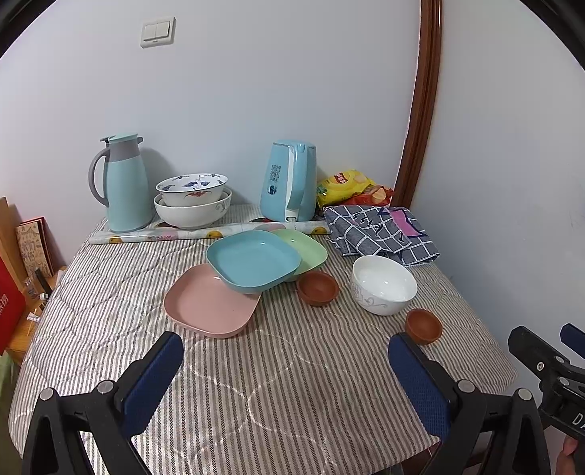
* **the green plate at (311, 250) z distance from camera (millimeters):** 516
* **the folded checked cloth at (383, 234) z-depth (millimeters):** 569
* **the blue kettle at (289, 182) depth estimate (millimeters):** 561
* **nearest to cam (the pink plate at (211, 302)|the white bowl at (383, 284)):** pink plate
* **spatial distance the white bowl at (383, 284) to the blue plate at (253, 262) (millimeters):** 243
